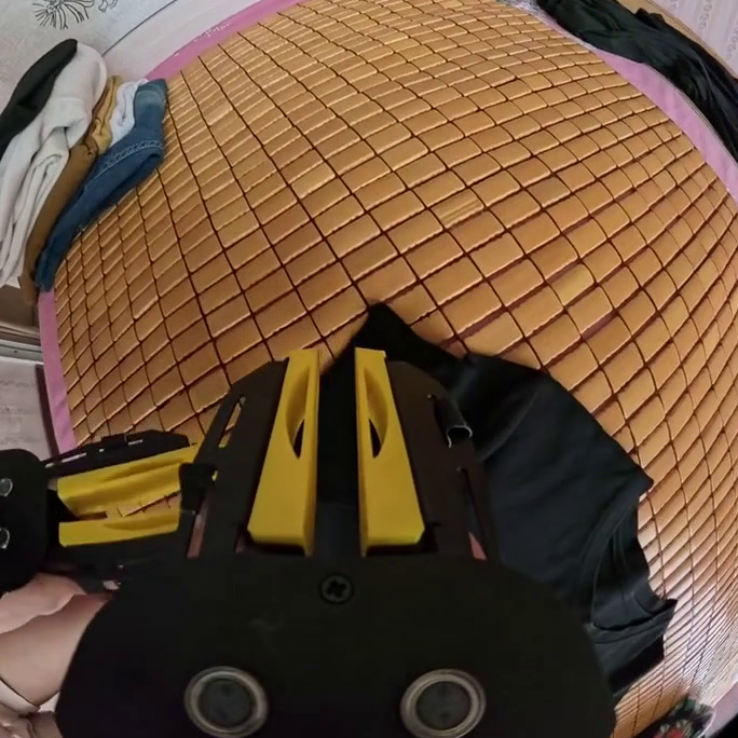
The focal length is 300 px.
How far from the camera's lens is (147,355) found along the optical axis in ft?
0.92

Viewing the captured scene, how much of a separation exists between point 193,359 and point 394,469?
0.27 meters

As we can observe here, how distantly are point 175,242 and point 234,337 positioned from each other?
0.16 metres

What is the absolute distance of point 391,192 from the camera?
0.851ft

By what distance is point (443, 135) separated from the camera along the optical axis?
25.8cm

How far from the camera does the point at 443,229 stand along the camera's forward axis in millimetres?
250

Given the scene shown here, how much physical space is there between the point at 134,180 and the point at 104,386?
0.966ft

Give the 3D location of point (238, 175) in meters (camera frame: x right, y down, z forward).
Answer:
(-0.149, -0.227, 0.288)

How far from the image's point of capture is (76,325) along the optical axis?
311 millimetres

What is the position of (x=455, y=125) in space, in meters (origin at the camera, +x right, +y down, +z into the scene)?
(0.102, -0.262, 0.259)

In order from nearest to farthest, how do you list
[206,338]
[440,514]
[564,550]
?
[440,514] → [564,550] → [206,338]

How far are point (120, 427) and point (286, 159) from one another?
1.211 ft

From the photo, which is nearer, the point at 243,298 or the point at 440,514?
the point at 440,514

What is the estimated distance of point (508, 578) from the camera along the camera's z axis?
0.05 metres

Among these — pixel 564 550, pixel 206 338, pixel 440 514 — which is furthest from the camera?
pixel 206 338

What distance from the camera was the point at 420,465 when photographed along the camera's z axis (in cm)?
7.5

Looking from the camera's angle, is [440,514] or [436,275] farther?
[436,275]

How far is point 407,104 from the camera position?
267mm

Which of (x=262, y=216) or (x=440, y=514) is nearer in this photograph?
(x=440, y=514)

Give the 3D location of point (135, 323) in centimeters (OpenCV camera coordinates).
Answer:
(-27.8, -5.2, 29.0)

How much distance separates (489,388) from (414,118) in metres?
0.29

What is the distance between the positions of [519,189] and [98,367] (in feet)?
1.74

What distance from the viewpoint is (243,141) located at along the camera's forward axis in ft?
0.97
